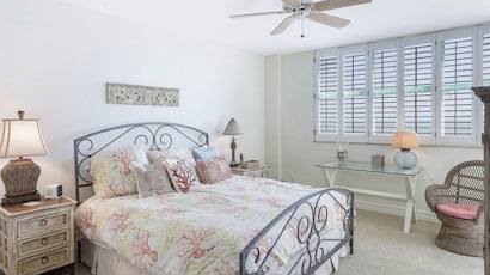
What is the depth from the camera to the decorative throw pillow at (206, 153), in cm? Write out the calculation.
Edges: (192, 155), (216, 151)
Real size across the view: about 30.6 cm
Size in the image = sqrt((216 - 192)^2 + (155 - 151)^2) = 24 px
Focal length: about 310 px
Distance from the camera = focal length * real size / size in the image = 310 * 30.6 / 24 = 395.2 cm
